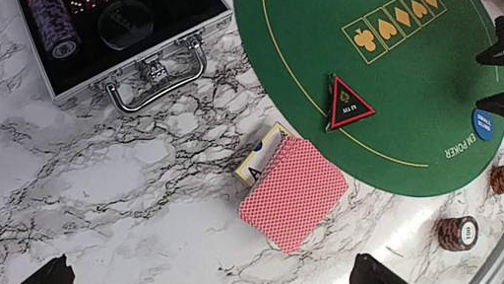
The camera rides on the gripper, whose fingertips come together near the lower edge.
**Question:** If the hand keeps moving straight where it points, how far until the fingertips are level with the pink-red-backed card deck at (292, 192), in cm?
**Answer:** The pink-red-backed card deck at (292, 192) is 16.2 centimetres ahead.

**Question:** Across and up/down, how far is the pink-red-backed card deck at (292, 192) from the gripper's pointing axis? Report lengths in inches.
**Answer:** To center the pink-red-backed card deck at (292, 192) on the tool axis, the gripper moves 2.9 inches to the right and 3.9 inches down.

